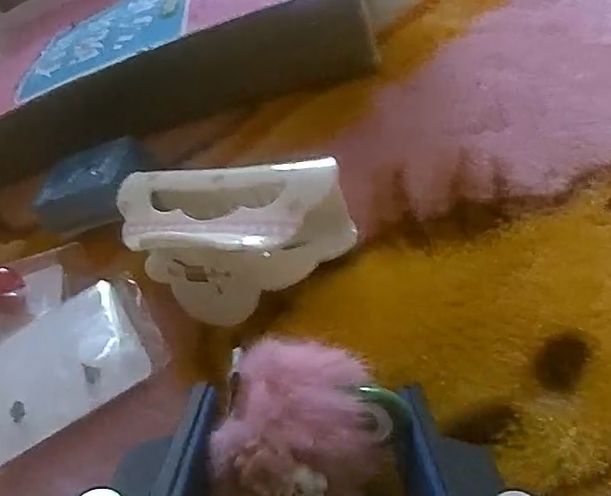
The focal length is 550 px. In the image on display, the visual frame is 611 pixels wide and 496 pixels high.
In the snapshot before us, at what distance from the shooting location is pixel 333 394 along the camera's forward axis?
0.106 metres

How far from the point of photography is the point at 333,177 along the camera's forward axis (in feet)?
0.477

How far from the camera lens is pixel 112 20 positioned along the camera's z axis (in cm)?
31.2

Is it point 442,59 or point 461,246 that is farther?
point 442,59

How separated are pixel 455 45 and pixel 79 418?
187mm

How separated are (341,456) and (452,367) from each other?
0.039 m

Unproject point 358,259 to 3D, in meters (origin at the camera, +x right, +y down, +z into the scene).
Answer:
(0.015, 0.003, 0.155)

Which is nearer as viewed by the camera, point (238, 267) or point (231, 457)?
point (231, 457)

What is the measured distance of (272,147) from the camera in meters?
0.201

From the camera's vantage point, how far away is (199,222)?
0.155m

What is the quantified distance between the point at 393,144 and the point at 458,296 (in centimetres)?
6.4

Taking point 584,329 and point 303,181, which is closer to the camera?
point 584,329

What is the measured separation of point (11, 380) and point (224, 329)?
7.0 centimetres

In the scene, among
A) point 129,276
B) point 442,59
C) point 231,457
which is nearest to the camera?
point 231,457

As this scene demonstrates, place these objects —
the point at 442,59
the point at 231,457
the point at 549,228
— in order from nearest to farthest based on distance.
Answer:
the point at 231,457 → the point at 549,228 → the point at 442,59

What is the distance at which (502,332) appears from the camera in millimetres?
126

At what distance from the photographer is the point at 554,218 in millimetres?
140

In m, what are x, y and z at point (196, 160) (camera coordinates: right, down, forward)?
(-0.043, -0.034, 0.211)

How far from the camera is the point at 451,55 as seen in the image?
0.645 ft

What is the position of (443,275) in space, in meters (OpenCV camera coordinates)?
(0.036, 0.007, 0.142)

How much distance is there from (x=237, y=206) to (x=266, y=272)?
0.068 ft

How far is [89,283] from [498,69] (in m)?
0.162

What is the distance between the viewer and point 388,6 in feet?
0.751
